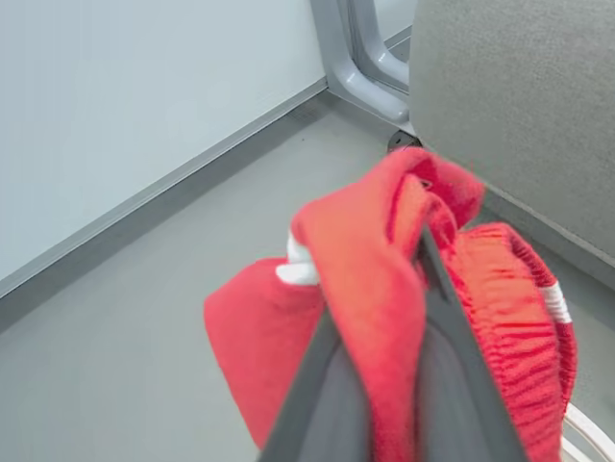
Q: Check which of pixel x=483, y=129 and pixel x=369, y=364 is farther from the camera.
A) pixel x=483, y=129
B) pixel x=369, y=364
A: A)
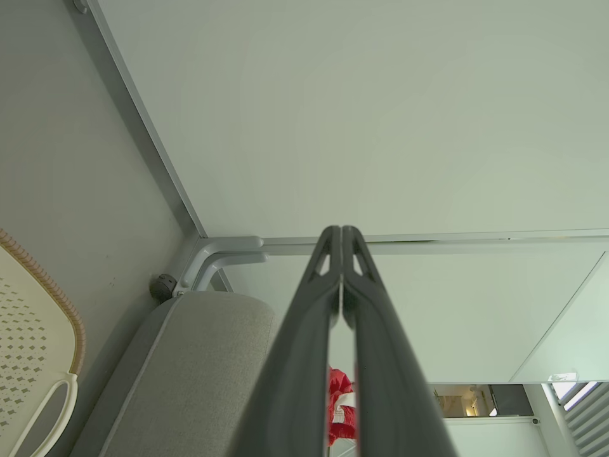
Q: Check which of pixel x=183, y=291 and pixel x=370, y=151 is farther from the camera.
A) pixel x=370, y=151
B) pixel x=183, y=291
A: B)
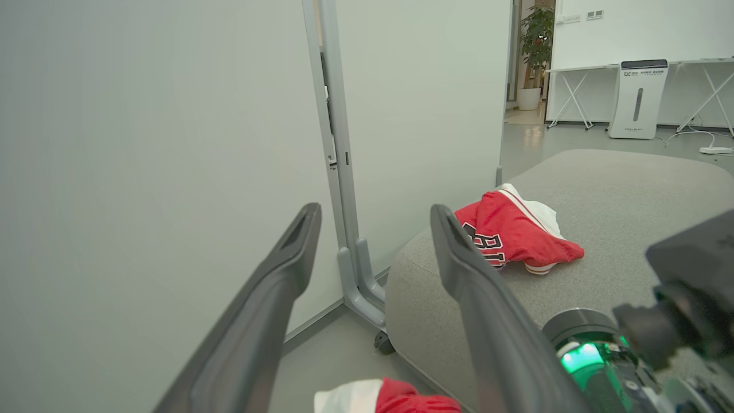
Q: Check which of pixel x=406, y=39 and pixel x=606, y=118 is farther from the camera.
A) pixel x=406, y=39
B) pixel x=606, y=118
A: B)
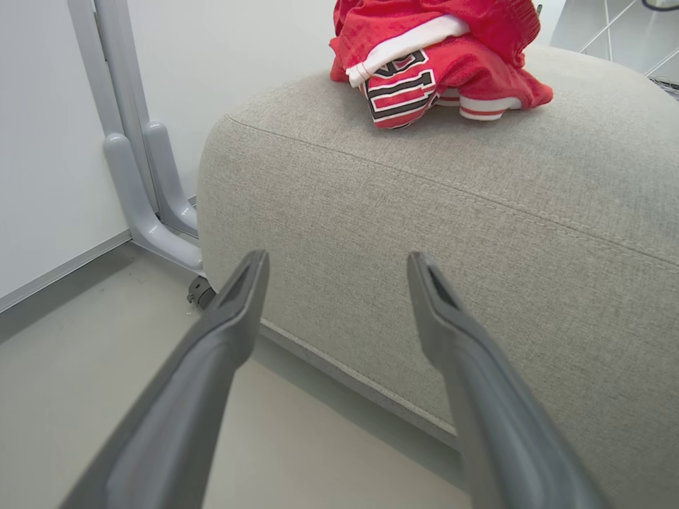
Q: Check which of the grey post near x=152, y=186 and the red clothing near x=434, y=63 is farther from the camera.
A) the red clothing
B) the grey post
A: B)
